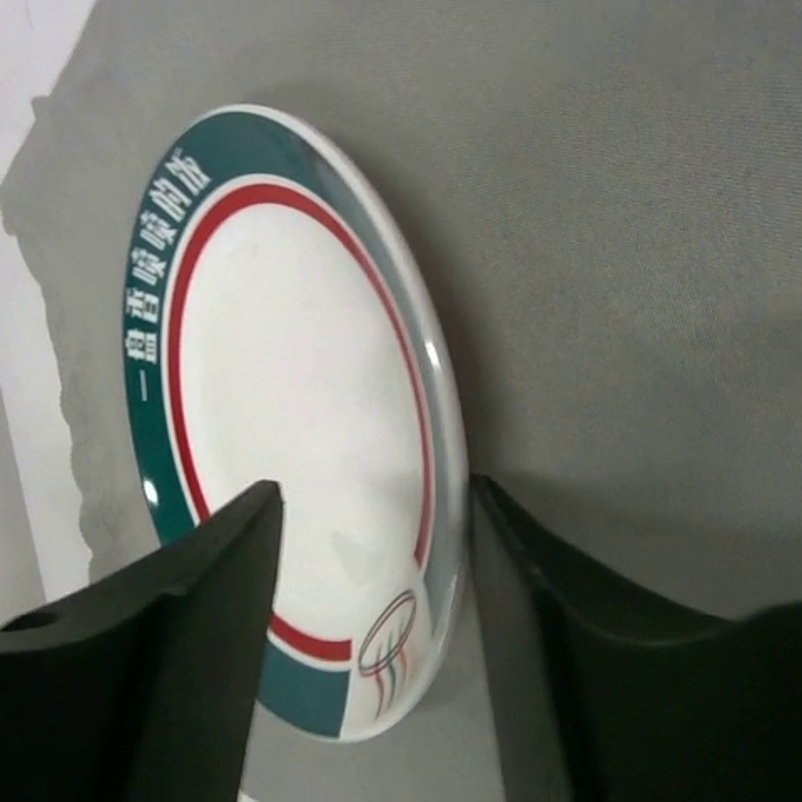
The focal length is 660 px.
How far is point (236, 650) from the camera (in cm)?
10.5
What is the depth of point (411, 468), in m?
0.181
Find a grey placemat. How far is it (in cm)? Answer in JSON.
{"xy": [679, 251], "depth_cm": 12.4}
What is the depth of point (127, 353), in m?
0.286
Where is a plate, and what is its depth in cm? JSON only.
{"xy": [276, 376], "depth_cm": 22.8}
